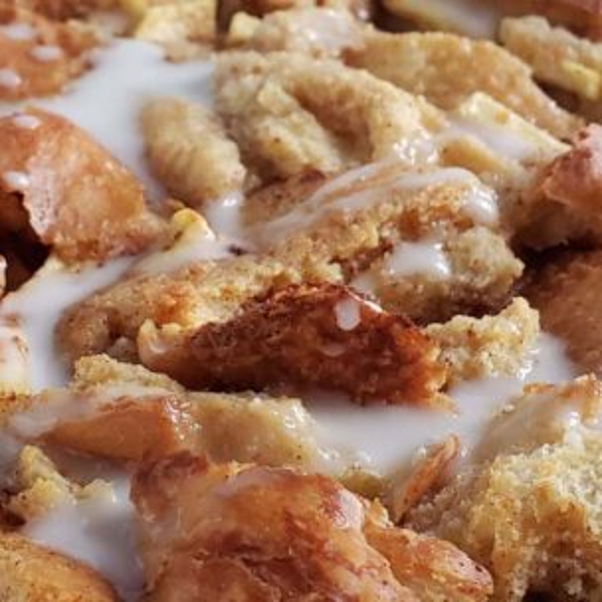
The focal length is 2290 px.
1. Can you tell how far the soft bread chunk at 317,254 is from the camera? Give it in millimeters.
I'd estimate 360 mm.
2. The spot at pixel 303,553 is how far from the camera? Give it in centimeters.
I'd estimate 28.9 cm.
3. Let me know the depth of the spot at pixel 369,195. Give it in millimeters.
367 mm from the camera.
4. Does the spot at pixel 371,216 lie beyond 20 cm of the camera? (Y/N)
Y.
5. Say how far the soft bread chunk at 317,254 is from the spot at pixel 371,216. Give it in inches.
Somewhere around 0.4 in.
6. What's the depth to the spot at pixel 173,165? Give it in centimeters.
Maybe 38.6 cm.
